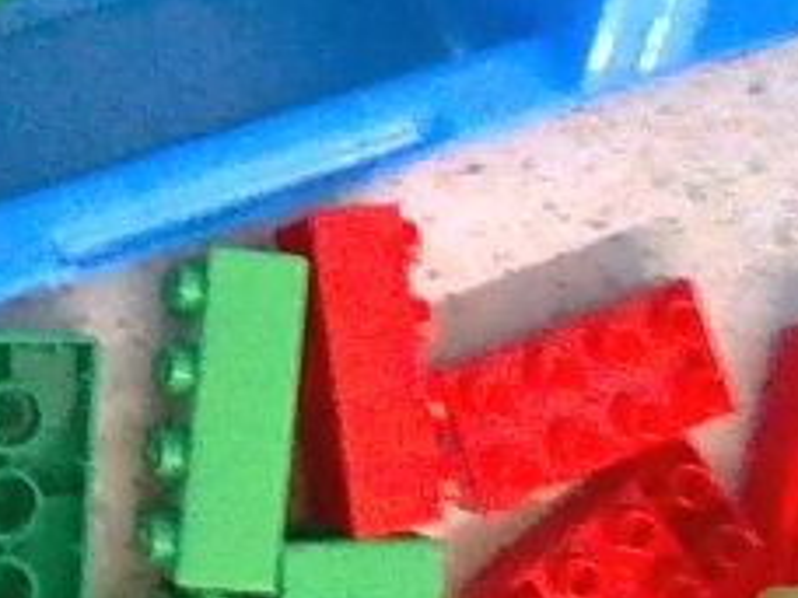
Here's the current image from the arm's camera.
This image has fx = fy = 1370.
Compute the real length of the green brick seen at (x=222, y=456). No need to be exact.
6 centimeters, roughly.
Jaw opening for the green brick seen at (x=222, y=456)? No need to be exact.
Around 2 centimeters, I'd say.
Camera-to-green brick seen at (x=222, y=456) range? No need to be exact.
About 26 centimeters.
